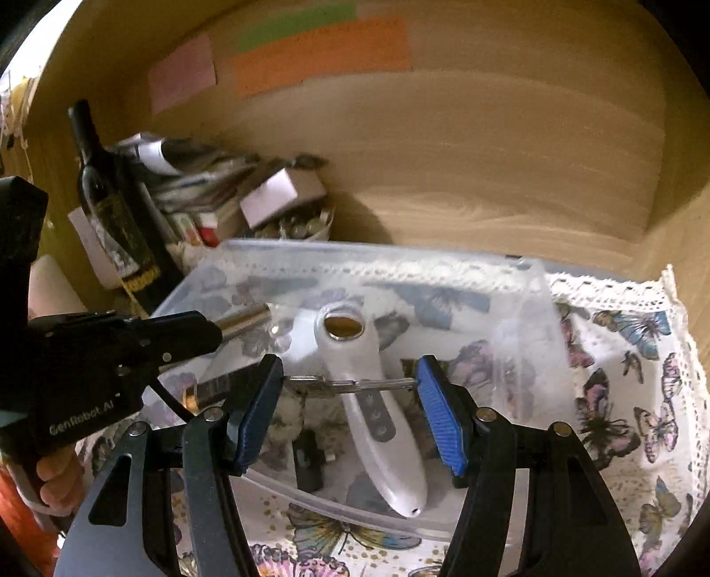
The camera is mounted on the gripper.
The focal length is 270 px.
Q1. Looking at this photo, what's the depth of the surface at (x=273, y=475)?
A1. 14.3 centimeters.

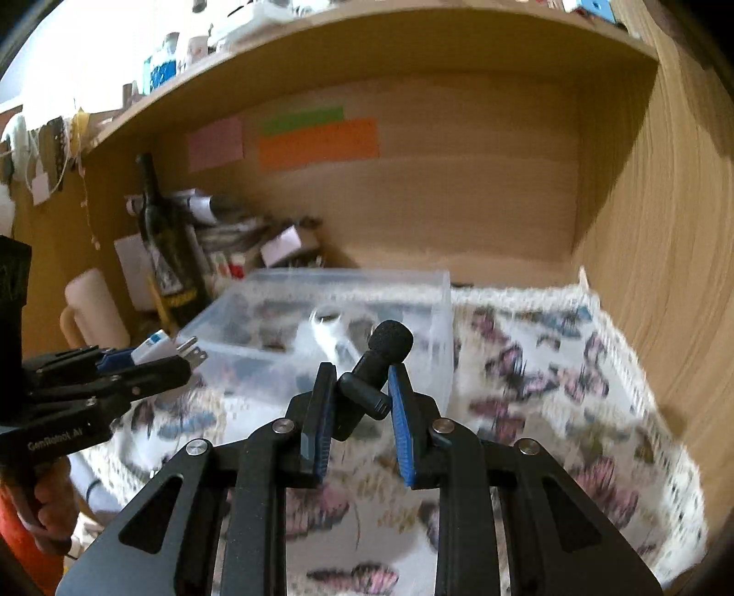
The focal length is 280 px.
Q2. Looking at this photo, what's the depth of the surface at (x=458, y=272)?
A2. 44.4 centimeters.

